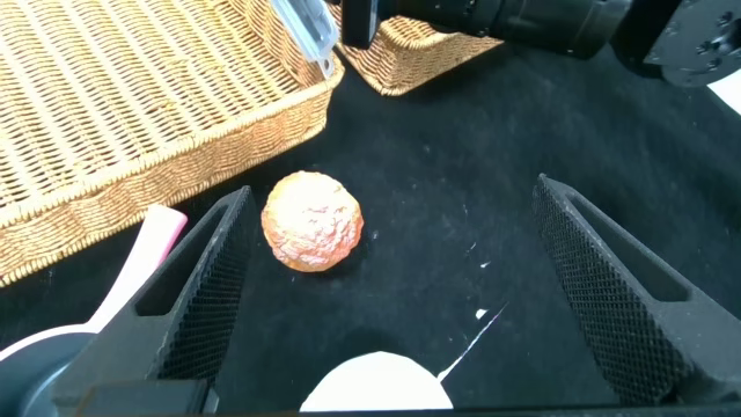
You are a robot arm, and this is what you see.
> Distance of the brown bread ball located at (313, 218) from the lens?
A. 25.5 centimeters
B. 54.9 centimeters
A
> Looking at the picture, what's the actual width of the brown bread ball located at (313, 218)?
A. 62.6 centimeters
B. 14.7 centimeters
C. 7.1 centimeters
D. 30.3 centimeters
C
